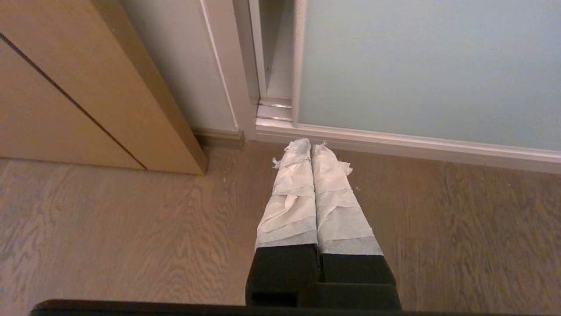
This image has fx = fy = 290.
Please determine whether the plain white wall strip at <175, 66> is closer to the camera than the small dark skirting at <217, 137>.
Yes
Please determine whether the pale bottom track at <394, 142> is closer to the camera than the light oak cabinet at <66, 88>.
No
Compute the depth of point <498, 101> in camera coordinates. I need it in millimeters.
About 577 mm
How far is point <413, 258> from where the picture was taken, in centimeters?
About 67.2 cm
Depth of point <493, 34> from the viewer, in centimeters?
About 44.2 cm
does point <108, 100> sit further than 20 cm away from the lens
Yes
